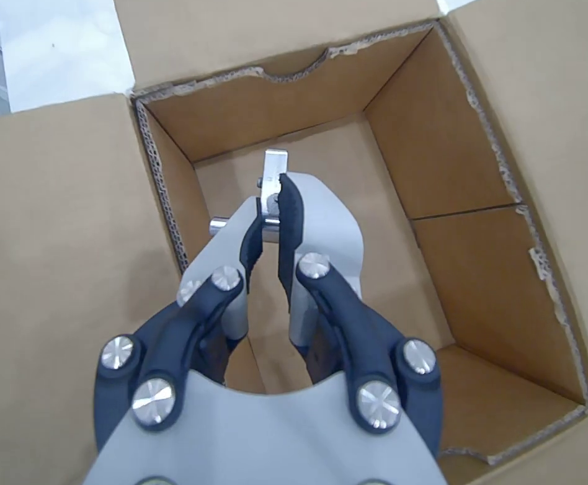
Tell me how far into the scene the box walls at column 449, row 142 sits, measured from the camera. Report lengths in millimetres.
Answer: 237 mm
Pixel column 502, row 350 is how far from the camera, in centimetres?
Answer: 28.5 cm
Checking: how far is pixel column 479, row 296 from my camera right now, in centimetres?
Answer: 28.6 cm
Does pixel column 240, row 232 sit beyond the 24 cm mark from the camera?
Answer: No
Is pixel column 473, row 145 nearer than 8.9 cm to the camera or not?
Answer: No
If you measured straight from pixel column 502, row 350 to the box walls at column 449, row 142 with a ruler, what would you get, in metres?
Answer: 0.196 m
